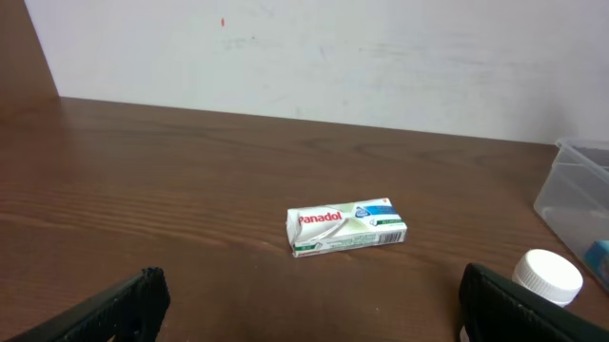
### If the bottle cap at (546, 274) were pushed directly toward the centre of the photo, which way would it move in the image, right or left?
Left.

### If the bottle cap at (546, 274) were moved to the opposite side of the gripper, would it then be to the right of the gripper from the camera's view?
No.

